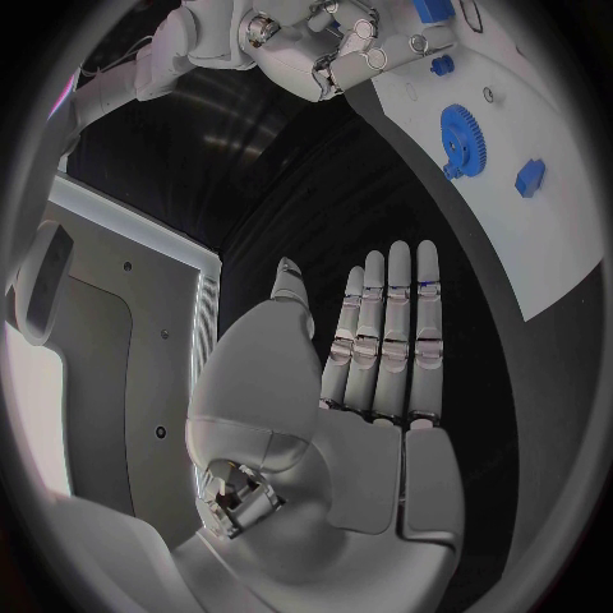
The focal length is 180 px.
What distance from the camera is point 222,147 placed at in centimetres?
88.0

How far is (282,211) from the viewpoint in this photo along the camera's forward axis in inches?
40.99

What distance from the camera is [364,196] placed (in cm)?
66.9

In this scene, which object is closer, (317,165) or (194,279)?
(317,165)

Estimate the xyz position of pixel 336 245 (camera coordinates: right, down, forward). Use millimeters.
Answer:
(115, -206, 719)

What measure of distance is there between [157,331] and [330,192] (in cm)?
138.2

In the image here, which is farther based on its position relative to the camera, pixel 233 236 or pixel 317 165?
pixel 233 236

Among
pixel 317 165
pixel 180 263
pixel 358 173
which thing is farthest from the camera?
pixel 180 263

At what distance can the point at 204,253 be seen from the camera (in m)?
1.446

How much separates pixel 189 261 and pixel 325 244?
126.6cm

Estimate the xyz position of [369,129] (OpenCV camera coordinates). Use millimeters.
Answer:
(321, -754, 711)

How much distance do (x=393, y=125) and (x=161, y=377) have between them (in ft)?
5.108

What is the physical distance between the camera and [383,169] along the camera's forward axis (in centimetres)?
62.7

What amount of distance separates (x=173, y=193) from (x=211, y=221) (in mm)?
395

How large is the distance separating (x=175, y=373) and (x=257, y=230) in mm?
1057

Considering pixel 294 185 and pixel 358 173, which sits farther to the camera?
pixel 294 185

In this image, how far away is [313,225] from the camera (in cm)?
83.5

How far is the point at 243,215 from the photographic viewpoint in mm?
1379

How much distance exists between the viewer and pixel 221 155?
0.915m

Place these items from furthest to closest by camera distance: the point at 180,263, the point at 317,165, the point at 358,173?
the point at 180,263 > the point at 317,165 > the point at 358,173

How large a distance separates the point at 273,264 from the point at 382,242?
619 mm

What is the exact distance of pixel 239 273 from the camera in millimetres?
1253

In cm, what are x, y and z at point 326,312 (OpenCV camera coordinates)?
(6.6, 2.0, 69.1)
